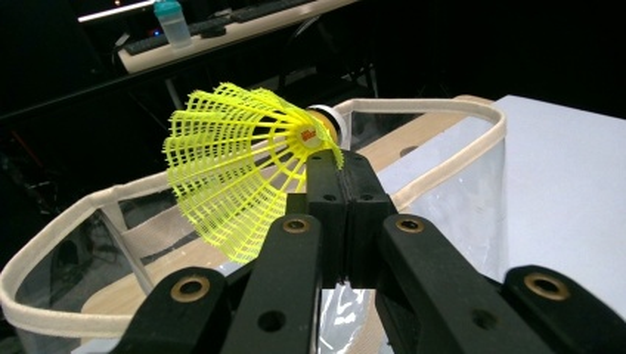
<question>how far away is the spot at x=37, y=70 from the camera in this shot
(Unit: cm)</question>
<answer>114.5 cm</answer>
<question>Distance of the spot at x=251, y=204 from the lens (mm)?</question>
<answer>153 mm</answer>
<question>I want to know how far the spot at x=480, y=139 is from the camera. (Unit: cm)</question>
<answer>19.2 cm</answer>
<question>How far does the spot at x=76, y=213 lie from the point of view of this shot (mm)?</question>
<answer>187 mm</answer>
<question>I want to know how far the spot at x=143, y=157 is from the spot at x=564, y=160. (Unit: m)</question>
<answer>1.547 m</answer>
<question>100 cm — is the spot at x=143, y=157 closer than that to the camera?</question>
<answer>nope</answer>
